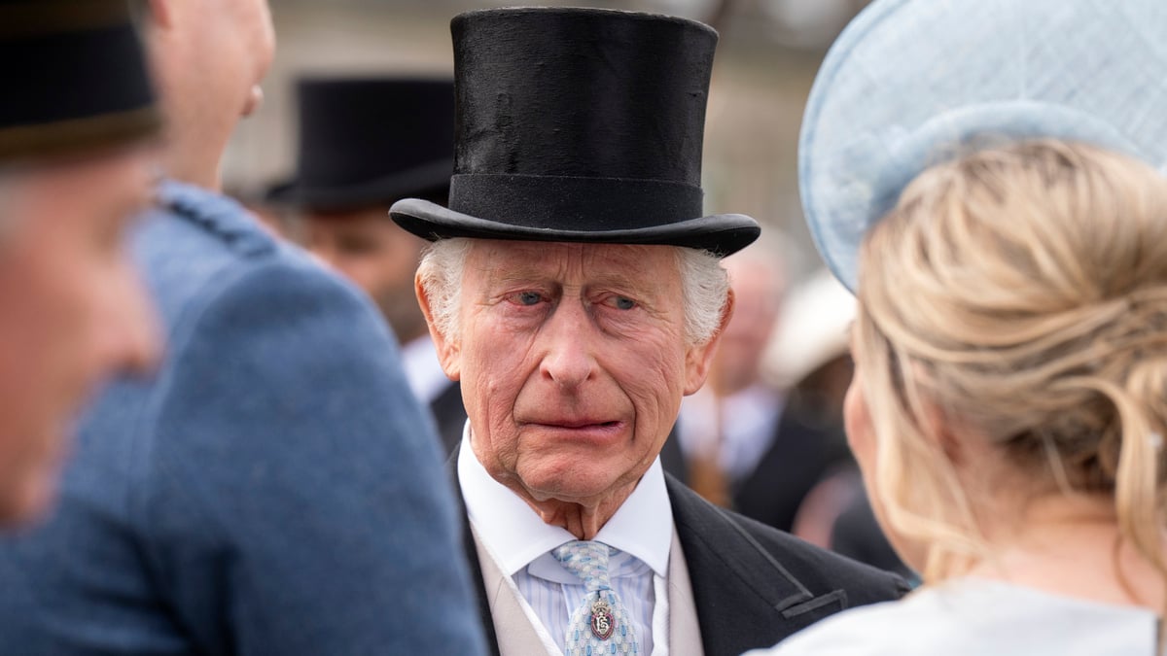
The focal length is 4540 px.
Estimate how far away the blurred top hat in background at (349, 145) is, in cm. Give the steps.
Edges: (270, 188), (448, 188)
True span ≈ 14.9 cm
Span in the image = 448 − 270 = 178 px
Distance = focal length × true span / span in the image = 4540 × 14.9 / 178 = 380.0 cm
